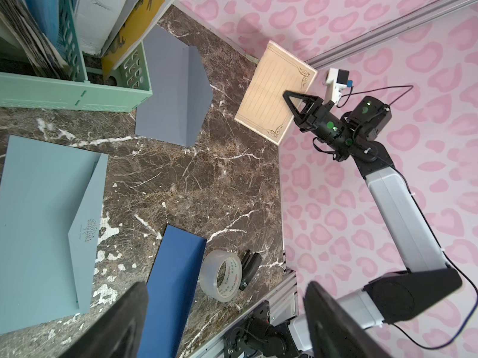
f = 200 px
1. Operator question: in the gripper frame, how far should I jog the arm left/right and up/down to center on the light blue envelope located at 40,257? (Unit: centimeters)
24.2 centimetres left / 11.6 centimetres down
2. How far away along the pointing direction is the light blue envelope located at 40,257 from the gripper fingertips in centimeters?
12.7 centimetres
